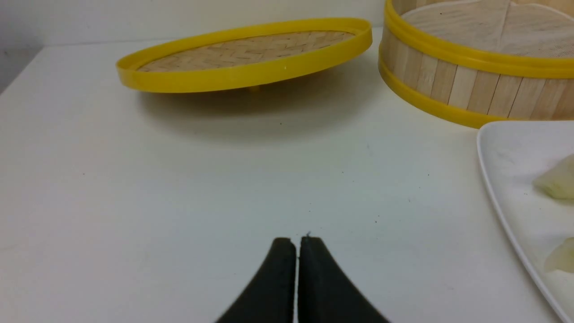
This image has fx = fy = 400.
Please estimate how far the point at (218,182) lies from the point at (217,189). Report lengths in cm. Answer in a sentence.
The point at (218,182) and the point at (217,189) are 0.9 cm apart.
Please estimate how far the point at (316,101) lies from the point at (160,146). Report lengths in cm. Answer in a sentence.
The point at (316,101) and the point at (160,146) are 15.9 cm apart.
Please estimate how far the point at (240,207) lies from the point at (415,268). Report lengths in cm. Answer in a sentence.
The point at (240,207) and the point at (415,268) are 12.9 cm apart.
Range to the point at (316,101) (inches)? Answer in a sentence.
From the lens, the point at (316,101) is about 16.2 in away.
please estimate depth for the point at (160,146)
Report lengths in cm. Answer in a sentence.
Along the camera's viewing axis, the point at (160,146) is 36.1 cm out.
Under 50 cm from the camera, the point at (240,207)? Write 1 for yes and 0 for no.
1
